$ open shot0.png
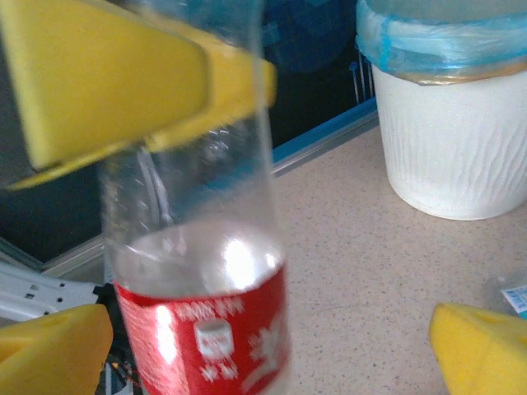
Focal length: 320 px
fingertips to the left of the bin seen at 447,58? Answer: Yes.
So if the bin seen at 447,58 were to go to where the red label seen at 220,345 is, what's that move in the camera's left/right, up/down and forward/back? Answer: Left: 18.1 centimeters, down: 17.5 centimeters, back: 19.4 centimeters.
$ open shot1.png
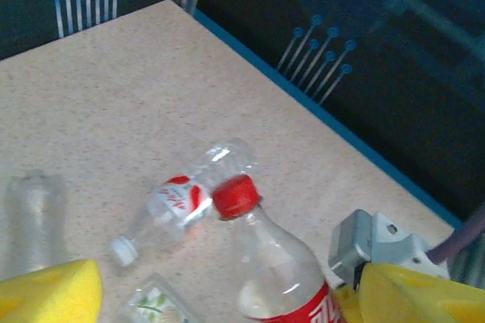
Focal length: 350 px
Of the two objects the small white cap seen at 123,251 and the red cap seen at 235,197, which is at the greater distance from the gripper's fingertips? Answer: The small white cap.
